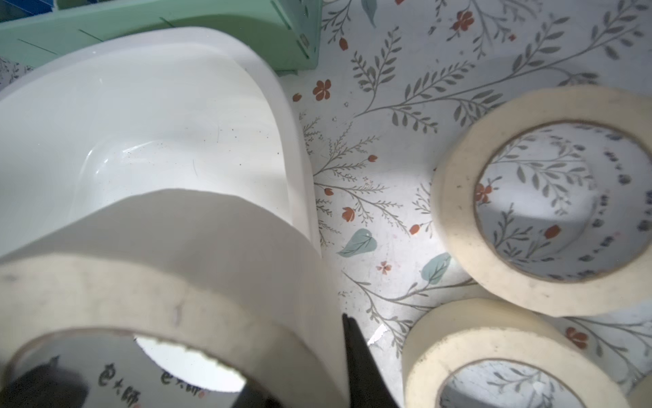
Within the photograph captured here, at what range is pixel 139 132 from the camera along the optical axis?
24.6cm

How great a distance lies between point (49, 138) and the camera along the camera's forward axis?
218 millimetres

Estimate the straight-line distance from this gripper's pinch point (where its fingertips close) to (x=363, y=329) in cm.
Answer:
11.9

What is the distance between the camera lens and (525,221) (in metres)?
0.16

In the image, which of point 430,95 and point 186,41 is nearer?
point 186,41

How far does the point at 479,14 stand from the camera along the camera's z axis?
160 millimetres

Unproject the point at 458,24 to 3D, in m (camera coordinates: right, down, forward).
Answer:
(0.102, -0.117, 0.164)

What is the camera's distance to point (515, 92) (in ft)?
0.51

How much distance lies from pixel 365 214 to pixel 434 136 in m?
0.08

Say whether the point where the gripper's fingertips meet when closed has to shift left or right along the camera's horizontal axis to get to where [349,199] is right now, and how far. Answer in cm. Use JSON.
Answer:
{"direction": "right", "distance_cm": 2.8}

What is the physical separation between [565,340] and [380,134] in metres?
0.17

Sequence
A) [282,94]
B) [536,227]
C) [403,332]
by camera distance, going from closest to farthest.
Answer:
[282,94] < [536,227] < [403,332]

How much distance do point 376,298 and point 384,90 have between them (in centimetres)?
15.8

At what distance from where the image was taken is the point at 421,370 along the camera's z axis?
0.485 ft

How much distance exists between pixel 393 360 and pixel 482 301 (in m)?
0.08

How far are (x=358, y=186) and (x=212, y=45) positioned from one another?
132 mm

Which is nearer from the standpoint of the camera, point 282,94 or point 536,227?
point 282,94

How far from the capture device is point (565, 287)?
12.4 cm

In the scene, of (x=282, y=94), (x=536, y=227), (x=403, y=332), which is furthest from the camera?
(x=403, y=332)

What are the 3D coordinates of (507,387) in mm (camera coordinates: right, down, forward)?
(139, 127, 166)

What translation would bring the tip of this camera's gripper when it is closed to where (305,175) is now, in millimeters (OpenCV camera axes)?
(-6, -63, 29)

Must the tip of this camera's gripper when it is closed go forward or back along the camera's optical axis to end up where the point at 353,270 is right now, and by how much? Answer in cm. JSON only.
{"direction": "forward", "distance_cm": 10.0}

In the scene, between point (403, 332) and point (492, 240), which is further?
point (403, 332)

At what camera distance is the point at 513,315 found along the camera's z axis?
0.469 feet

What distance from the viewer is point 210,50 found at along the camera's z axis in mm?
132

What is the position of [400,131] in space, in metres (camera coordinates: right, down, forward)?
(0.066, -0.050, 0.178)
